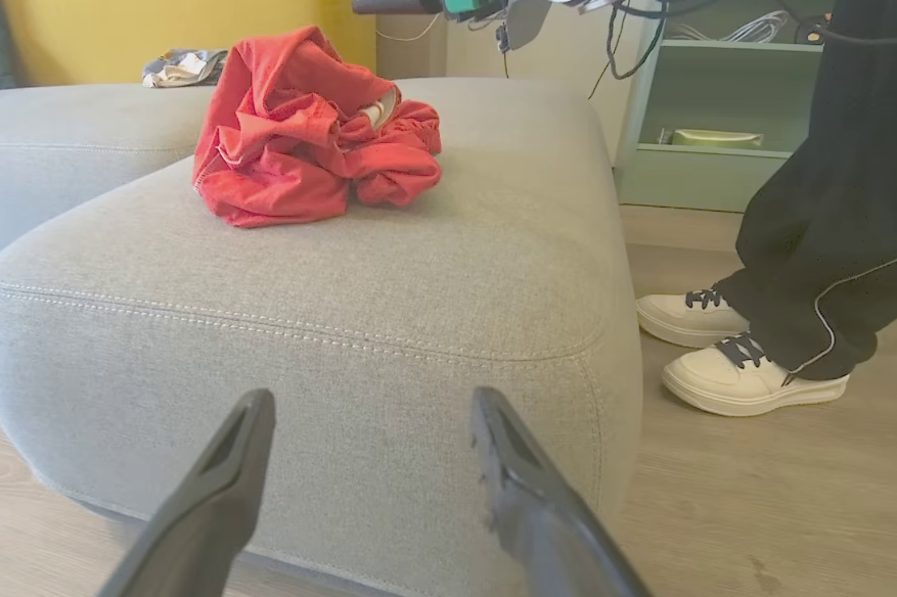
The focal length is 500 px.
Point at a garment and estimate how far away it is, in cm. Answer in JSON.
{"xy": [311, 134], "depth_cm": 35.6}
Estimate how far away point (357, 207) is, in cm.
40.6
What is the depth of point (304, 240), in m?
0.370
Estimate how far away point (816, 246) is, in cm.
61.7
